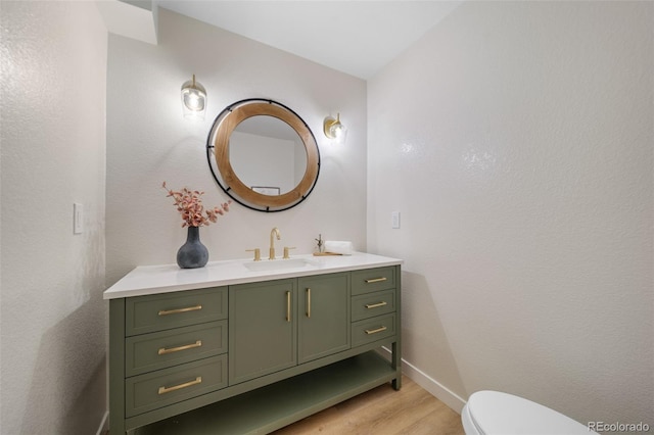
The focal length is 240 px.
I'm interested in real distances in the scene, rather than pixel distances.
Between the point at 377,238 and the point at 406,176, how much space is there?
604 mm

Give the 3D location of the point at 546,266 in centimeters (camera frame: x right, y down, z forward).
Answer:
(102, 23, 114)

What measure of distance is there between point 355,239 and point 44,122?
193 centimetres

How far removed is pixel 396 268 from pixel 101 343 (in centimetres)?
183

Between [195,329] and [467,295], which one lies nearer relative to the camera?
[195,329]

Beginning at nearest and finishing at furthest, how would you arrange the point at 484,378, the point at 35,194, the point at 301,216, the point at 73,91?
the point at 35,194 → the point at 73,91 → the point at 484,378 → the point at 301,216

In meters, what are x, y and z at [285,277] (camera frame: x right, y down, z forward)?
(-0.22, 0.32, 1.30)

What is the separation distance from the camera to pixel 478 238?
4.65 ft

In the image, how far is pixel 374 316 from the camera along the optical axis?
1.61m

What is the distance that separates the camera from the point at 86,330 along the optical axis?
1213 millimetres

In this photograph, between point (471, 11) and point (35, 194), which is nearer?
point (35, 194)

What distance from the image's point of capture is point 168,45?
1.55 m

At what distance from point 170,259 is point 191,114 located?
3.10 ft

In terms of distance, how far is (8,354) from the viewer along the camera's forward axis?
0.69 m

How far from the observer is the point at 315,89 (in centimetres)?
205

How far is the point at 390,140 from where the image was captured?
2.03m

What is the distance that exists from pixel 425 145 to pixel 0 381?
83.8 inches

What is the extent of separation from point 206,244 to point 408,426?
5.32 ft

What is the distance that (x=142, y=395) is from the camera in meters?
1.00

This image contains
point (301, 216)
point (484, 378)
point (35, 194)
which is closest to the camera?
point (35, 194)

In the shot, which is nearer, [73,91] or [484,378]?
[73,91]

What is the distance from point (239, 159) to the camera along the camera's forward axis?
173 centimetres

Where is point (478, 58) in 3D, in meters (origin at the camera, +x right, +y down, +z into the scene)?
(0.89, -0.93, 1.43)
